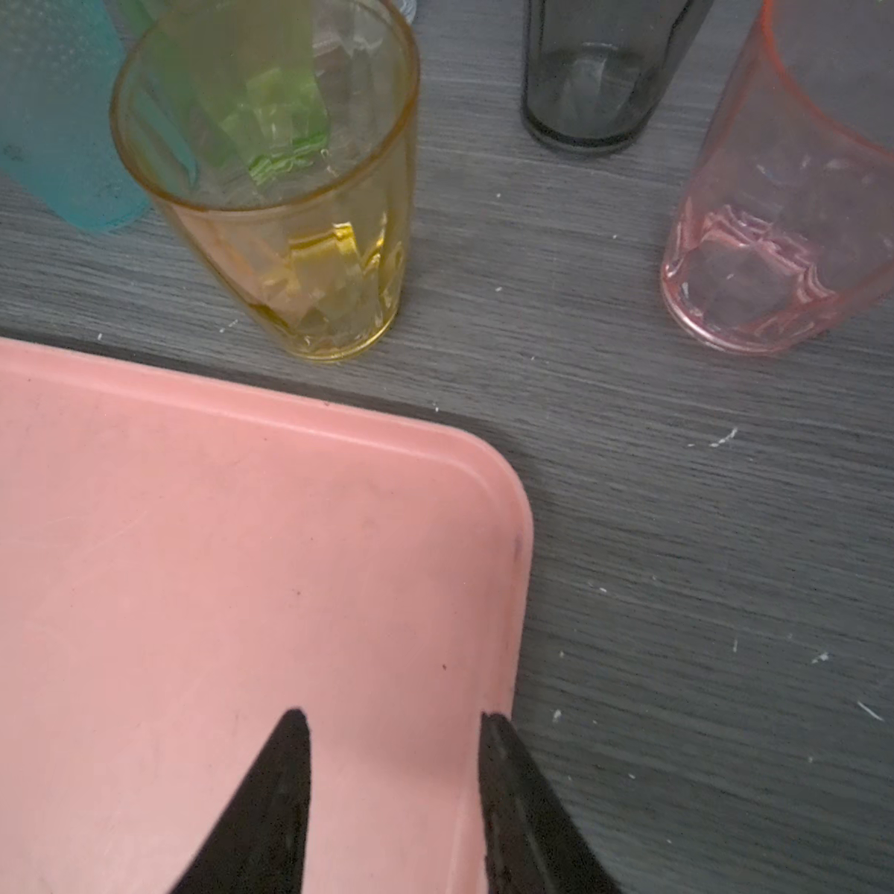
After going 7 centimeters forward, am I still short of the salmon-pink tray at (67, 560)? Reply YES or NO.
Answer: YES
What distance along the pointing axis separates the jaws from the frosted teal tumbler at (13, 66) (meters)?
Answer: Still 0.139 meters.
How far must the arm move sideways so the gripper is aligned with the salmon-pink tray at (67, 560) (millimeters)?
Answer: 123 millimeters to the left, more or less.
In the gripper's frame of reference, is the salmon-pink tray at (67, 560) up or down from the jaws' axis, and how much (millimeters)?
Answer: Move 32 millimeters down.
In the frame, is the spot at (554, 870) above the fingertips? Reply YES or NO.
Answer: NO.
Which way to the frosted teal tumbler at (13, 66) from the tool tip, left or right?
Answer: Left, as far as I can tell.
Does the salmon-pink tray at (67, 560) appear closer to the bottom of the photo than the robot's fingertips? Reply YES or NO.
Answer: NO.
